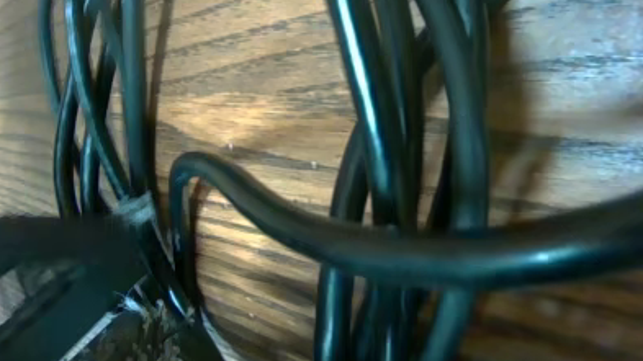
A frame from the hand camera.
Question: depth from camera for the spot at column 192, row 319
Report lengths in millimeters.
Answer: 143 mm

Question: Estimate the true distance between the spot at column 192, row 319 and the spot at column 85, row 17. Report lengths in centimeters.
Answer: 8.5 cm

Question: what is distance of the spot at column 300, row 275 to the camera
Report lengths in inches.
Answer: 4.7 in

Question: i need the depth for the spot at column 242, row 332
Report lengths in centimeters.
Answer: 13.6 cm

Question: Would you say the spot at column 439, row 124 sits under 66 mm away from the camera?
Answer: no

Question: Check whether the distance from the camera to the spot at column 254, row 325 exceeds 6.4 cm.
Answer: yes

